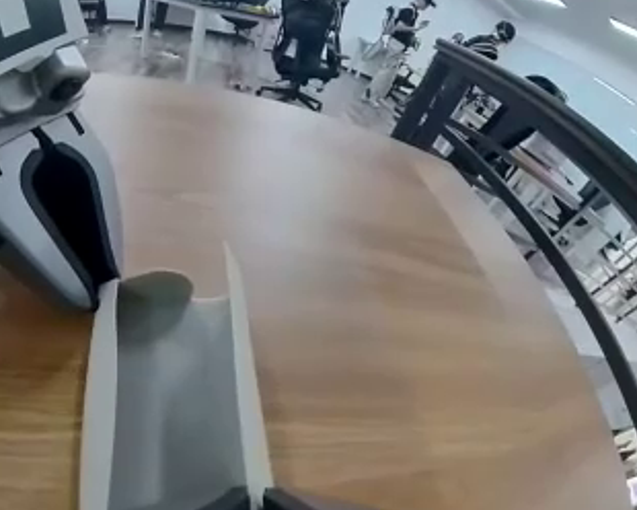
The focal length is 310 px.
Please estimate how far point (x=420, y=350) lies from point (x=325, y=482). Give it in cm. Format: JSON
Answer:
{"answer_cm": 14.2}
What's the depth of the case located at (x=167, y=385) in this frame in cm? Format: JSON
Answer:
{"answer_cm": 13.8}
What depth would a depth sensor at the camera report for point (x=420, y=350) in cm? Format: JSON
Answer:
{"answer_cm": 25.1}
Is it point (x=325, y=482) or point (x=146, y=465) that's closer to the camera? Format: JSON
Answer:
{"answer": "point (x=146, y=465)"}
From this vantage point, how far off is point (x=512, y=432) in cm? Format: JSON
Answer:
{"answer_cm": 23.2}
